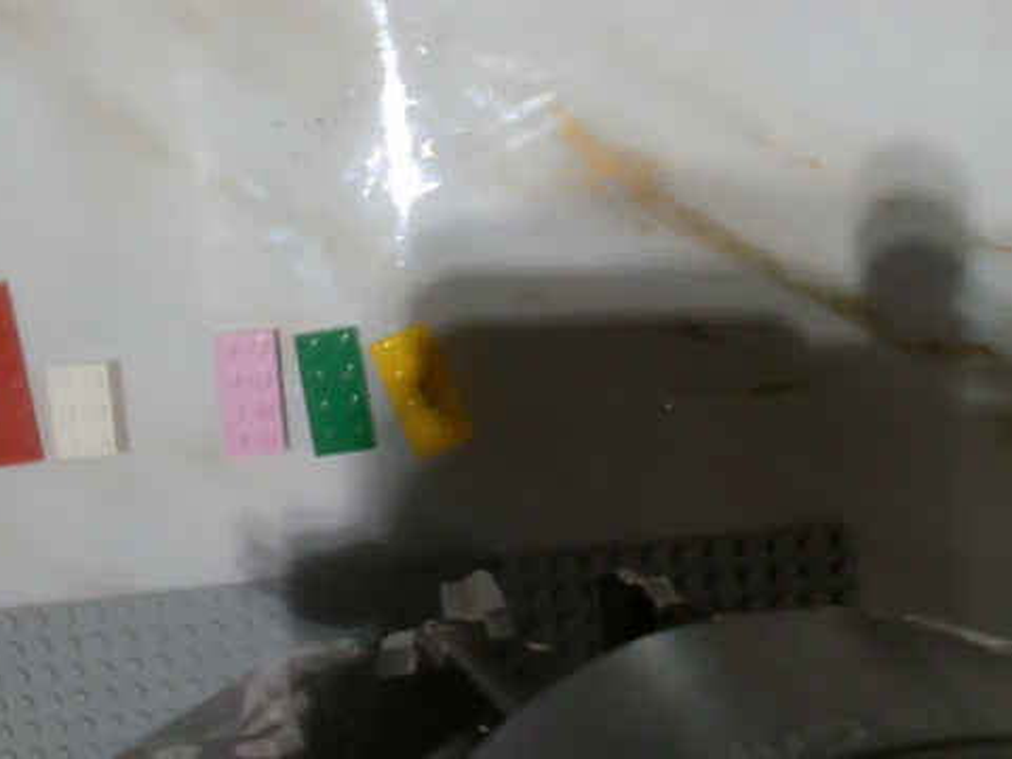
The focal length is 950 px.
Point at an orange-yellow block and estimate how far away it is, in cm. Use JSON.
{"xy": [405, 359], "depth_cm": 24.3}
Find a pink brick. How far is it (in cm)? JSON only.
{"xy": [241, 348], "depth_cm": 24.4}
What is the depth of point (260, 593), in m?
0.260
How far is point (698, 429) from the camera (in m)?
0.248
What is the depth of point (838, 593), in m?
0.252
